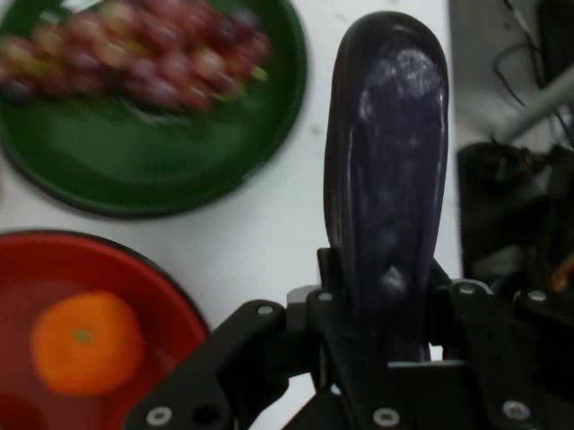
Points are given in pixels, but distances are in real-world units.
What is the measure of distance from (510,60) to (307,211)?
110.3 centimetres

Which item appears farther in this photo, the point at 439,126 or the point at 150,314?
the point at 150,314

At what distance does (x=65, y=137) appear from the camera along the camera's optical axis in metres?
0.38

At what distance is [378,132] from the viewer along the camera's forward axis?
6.04 inches

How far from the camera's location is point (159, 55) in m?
0.35

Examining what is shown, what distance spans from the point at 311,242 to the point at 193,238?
82mm

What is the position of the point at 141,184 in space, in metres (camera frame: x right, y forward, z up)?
(-0.101, 0.374, 0.021)

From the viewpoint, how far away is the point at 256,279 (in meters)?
0.37

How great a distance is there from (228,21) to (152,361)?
229mm

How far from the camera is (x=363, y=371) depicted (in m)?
0.11

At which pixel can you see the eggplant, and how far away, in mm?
(387, 179), 156 mm

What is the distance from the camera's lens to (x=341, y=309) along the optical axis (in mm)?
137

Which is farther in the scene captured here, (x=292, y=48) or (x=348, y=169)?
(x=292, y=48)

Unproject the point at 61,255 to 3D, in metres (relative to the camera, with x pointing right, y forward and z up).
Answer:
(-0.140, 0.339, -0.026)

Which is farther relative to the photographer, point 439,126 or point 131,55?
point 131,55

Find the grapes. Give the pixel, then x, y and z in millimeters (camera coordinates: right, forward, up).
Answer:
(134, 54), at (-98, 351, 103)

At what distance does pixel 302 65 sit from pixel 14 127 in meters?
0.20

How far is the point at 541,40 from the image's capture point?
4.282 ft

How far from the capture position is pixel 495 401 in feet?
0.31
